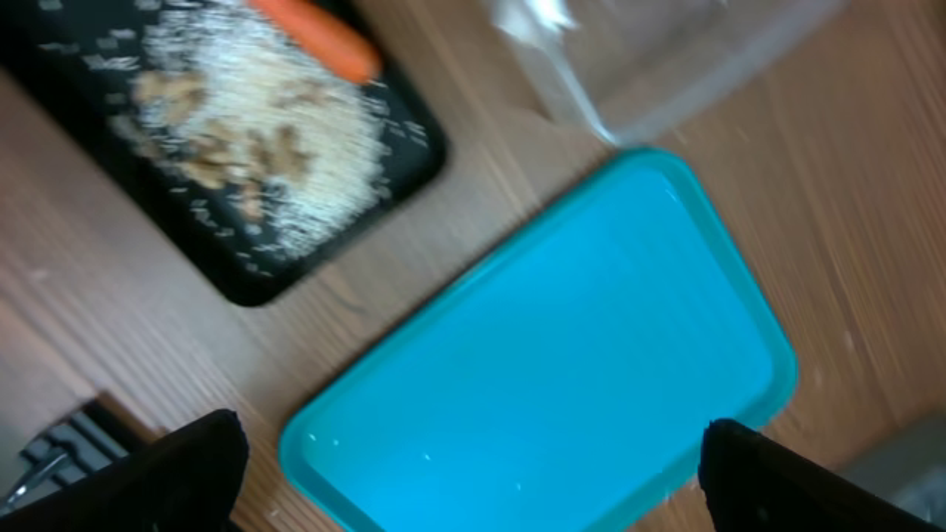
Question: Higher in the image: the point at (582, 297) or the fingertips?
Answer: the point at (582, 297)

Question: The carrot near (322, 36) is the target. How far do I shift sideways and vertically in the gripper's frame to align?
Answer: left 96 mm, up 71 mm

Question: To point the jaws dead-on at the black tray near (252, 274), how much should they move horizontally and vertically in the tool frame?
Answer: left 164 mm, down 87 mm

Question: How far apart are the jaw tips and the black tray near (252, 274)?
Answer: ~305 mm

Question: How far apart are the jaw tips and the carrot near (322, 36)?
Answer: ~288 mm

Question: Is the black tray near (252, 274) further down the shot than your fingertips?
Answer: no

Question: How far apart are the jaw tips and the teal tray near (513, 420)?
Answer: ~349 mm

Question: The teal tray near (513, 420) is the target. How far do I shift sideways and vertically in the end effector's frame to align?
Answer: right 34 mm, down 238 mm

